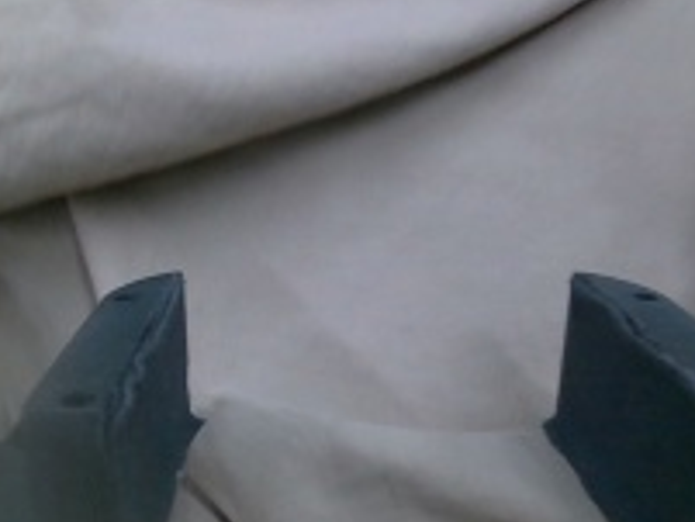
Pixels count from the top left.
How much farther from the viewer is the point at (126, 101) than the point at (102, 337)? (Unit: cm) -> 4.1 cm.
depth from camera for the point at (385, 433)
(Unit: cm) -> 9.7 cm.
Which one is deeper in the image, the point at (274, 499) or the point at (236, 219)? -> The point at (236, 219).
